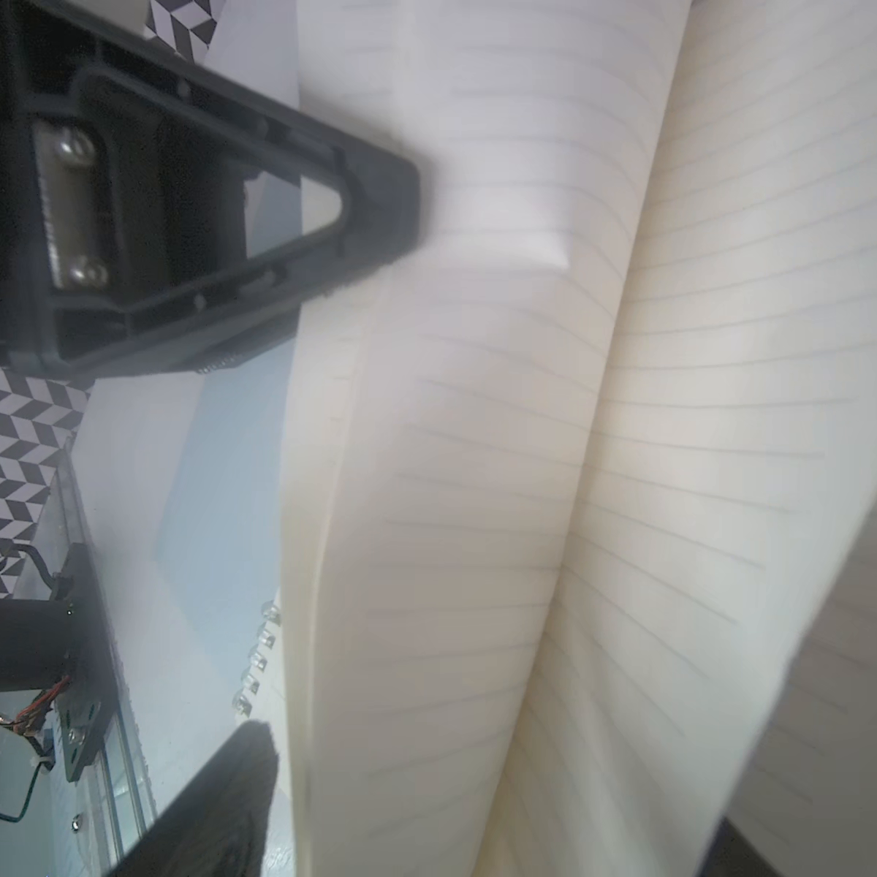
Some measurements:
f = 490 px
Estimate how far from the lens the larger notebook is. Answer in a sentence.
The distance from the camera to the larger notebook is 10.5 cm.
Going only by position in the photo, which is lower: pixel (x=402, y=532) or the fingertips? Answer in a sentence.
The fingertips are lower in the photo.
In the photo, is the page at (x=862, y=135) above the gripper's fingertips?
Yes.
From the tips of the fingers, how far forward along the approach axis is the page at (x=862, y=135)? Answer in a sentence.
For the fingertips to be even with the page at (x=862, y=135), the arm must advance 3.7 cm.
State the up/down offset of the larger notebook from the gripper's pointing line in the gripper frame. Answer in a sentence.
Seen from the wrist camera, the larger notebook sits off the gripper axis vertically, at 4.2 cm up.
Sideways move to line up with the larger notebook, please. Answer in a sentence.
Seen from the wrist camera, the larger notebook is offset from the fingertips by 5.2 cm to the right.
